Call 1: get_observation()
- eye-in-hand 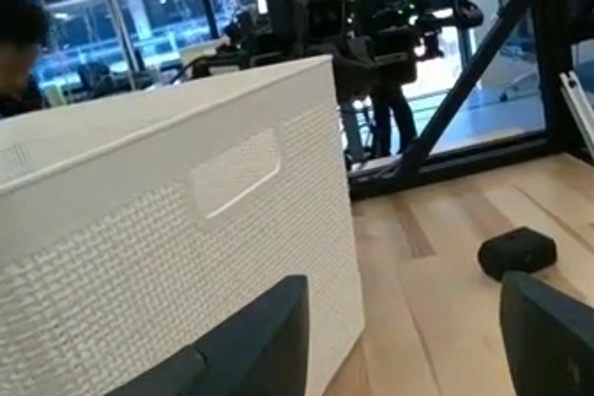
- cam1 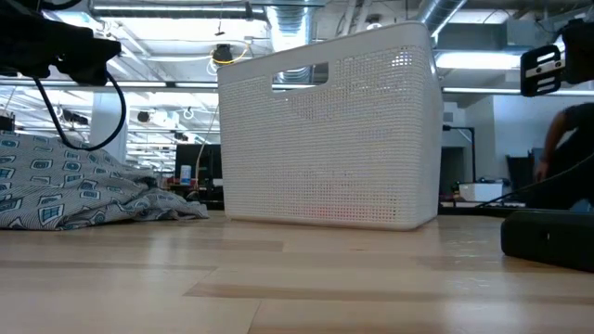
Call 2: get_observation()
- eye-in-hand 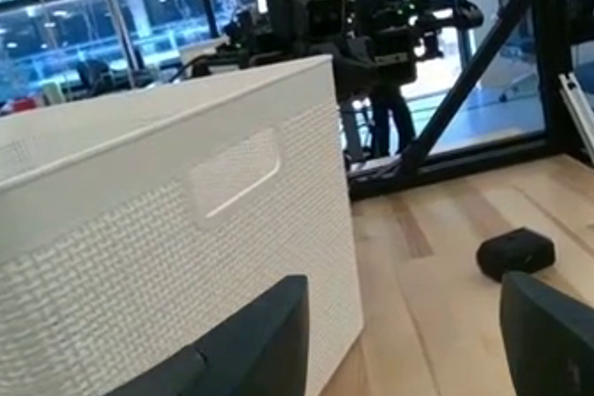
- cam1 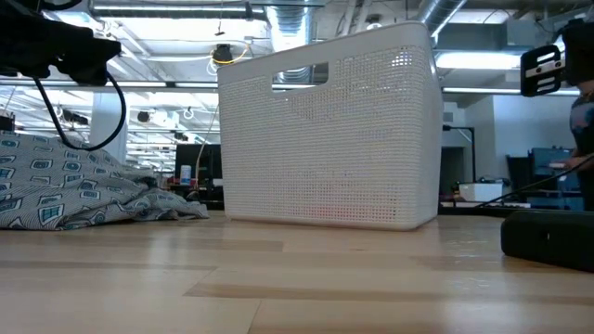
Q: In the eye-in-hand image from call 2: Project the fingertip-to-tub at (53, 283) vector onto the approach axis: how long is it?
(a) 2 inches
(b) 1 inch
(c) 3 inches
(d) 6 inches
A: (c) 3 inches
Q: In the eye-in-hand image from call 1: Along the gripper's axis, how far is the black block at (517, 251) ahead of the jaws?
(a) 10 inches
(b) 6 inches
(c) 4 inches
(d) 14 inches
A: (d) 14 inches
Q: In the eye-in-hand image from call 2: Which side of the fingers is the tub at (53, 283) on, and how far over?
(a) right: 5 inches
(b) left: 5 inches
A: (b) left: 5 inches
